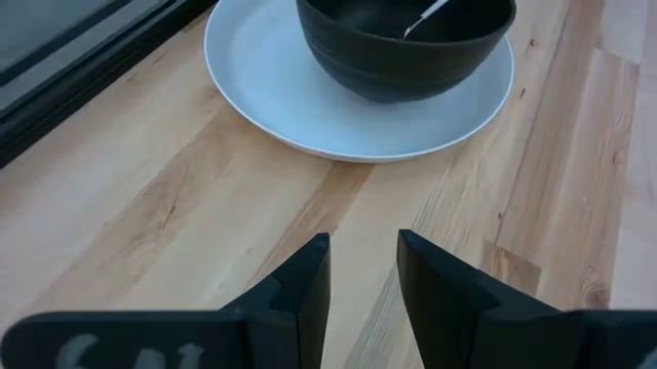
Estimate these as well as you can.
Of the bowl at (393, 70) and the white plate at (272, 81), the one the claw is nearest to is the bowl.
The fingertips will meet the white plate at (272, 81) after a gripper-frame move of 5.9 cm left, 4.5 cm up and 19.0 cm forward.
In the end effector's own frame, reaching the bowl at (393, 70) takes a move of 2.6 cm right, 5.4 cm up and 11.3 cm forward.
